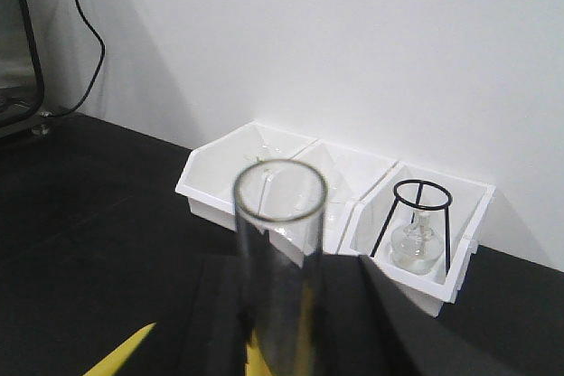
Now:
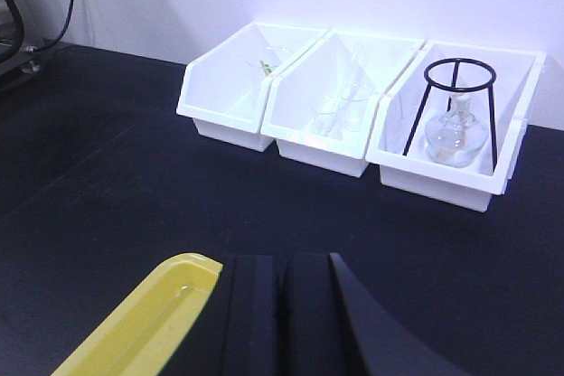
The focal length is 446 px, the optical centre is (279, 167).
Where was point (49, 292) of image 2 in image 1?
[31, 342]
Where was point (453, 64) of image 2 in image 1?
[418, 185]
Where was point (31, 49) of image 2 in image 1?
[46, 114]
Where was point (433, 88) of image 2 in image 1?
[399, 202]
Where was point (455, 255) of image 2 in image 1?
hidden
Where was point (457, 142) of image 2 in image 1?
[417, 251]
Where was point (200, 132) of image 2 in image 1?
[192, 211]
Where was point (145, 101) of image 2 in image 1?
[144, 176]
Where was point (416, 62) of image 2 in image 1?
[388, 178]
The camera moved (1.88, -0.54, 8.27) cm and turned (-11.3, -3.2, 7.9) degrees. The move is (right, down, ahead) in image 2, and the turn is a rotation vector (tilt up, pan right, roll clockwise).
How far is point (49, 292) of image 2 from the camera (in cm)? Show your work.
Same point in image 1: (31, 342)
Lens distortion: small
With the camera's turn undone = (31, 342) rotated by (11.3, 3.2, -7.9) degrees = (94, 271)
Shift in x = 94 - 49 = 45 px
Pixels from centre = 94 - 279 = -185 px
Depth = (focal length × move right - pixels from centre × move ahead) / shift = (446 × 1.88 - (-185) × 8.27) / 45 = (838.48 - (-1529.95)) / 45 = 2368.43 / 45 = 52.6 cm
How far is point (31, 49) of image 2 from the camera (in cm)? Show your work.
Same point in image 1: (46, 114)
Lens distortion: small
With the camera's turn undone = (46, 114) rotated by (11.3, 3.2, -7.9) degrees = (58, 56)
Shift in x = 58 - 31 = 27 px
Pixels from centre = 58 - 279 = -221 px
Depth = (focal length × move right - pixels from centre × move ahead) / shift = (446 × 1.88 - (-221) × 8.27) / 27 = (838.48 - (-1827.67)) / 27 = 2666.15 / 27 = 98.7 cm
